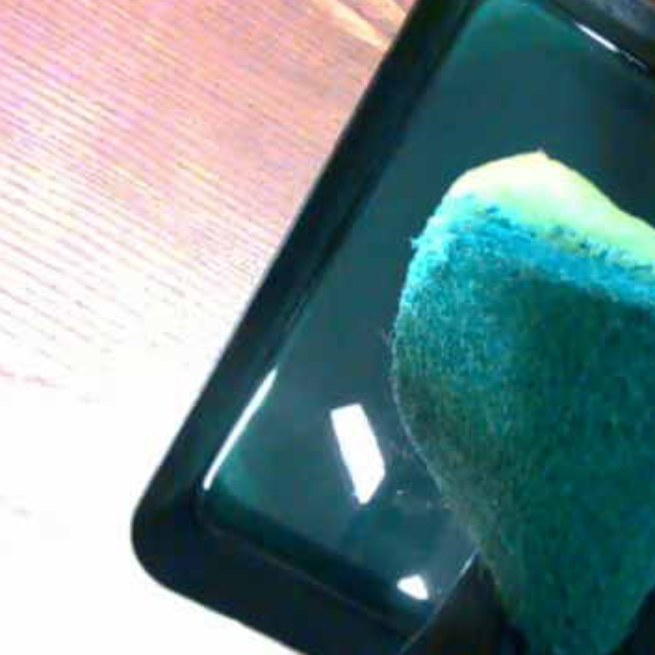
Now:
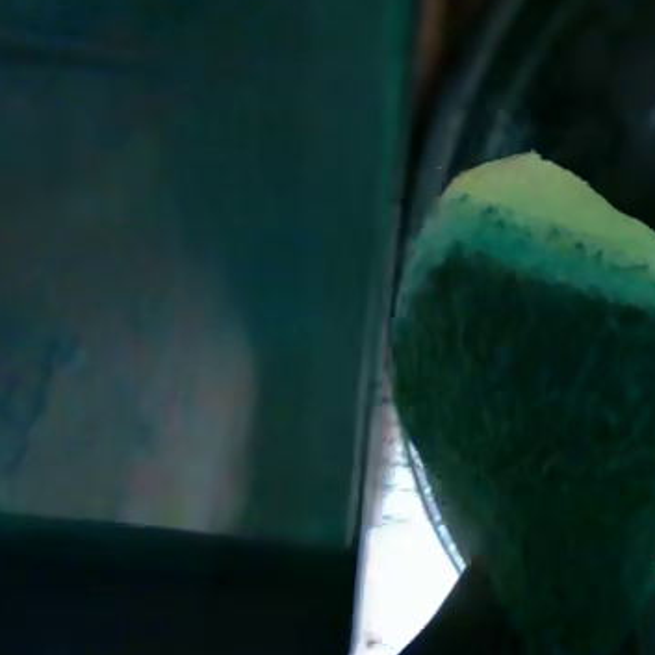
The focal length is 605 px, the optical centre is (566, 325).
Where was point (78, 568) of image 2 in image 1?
[348, 596]
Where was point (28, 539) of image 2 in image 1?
[331, 561]
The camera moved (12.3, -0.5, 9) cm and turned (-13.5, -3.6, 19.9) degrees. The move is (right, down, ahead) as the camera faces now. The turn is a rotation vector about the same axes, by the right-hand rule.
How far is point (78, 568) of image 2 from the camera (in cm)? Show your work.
Same point in image 1: (348, 596)
Lens distortion: too large to triangulate
Depth by eye ≈ 20.4 cm
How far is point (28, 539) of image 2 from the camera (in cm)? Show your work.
Same point in image 1: (331, 561)
Lens distortion: too large to triangulate
Depth by eye ≈ 19.8 cm
